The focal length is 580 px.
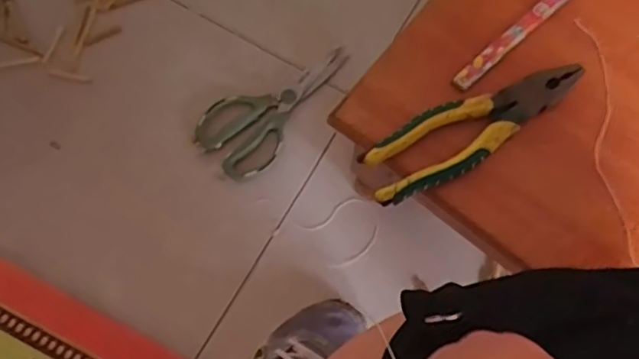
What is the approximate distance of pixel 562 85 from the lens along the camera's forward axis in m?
0.458

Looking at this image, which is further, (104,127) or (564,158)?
(104,127)

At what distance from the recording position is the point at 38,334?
65.1cm

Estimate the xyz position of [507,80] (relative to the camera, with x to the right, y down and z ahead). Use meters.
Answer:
(0.152, -0.080, 0.469)

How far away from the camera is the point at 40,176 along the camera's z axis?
0.791m

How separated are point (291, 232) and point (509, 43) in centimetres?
34.0

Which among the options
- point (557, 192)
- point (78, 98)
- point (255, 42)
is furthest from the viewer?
point (255, 42)

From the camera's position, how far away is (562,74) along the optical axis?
45.6 centimetres

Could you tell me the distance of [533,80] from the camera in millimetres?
457

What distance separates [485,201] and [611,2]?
205 millimetres

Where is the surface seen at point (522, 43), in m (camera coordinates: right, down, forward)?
(0.165, -0.111, 0.473)

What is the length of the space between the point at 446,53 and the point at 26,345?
546 mm

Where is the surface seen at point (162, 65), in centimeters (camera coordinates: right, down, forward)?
(-21.7, -15.8, 80.3)

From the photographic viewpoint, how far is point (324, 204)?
0.715 m

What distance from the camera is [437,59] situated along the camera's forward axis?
48.5cm

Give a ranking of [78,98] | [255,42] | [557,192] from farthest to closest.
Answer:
[255,42], [78,98], [557,192]

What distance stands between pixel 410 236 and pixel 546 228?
292mm

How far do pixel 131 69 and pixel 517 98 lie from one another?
0.510 metres

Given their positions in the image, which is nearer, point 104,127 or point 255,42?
point 104,127

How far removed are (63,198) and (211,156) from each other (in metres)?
0.233

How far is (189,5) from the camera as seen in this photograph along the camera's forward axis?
32.30 inches

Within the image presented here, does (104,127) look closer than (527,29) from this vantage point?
No

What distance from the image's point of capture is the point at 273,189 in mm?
719
